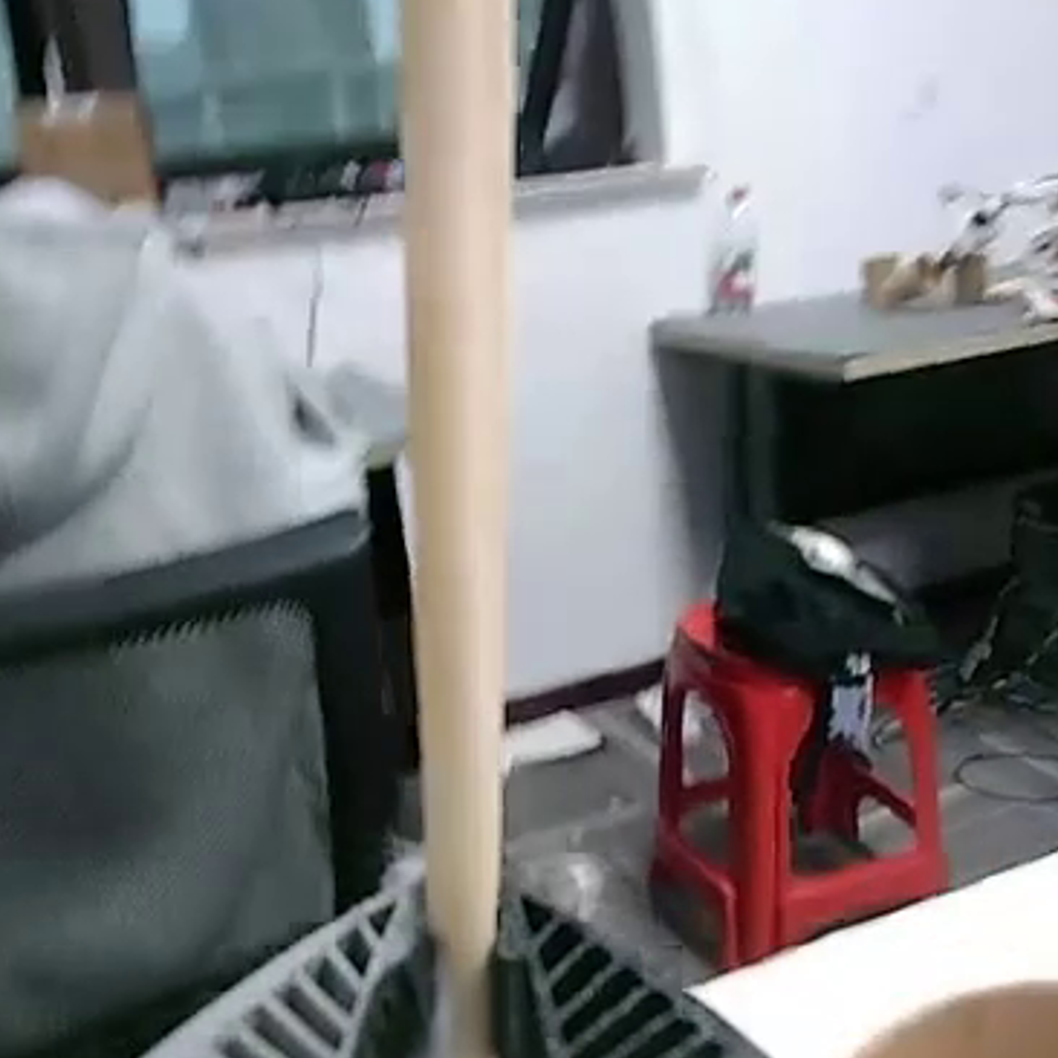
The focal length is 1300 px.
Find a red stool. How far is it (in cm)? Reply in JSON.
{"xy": [773, 906], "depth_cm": 155.6}
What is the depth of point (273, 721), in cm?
61.0
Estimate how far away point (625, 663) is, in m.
2.31
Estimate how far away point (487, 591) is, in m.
0.11
